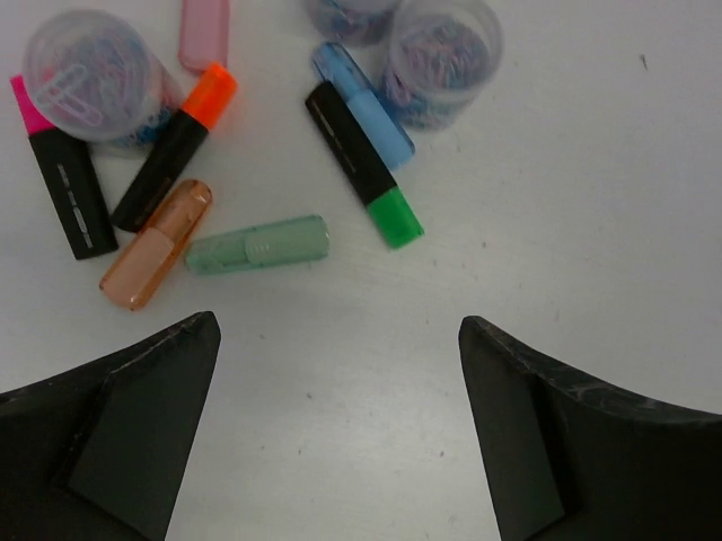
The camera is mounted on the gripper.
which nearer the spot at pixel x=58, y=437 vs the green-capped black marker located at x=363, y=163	the spot at pixel x=58, y=437
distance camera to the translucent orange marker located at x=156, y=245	25 cm
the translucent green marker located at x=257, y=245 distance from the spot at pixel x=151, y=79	10 cm
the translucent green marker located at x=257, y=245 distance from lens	26 cm
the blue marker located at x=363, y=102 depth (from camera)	26 cm
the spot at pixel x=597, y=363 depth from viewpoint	29 cm
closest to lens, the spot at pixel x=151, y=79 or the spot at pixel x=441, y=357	the spot at pixel x=151, y=79
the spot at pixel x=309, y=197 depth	27 cm
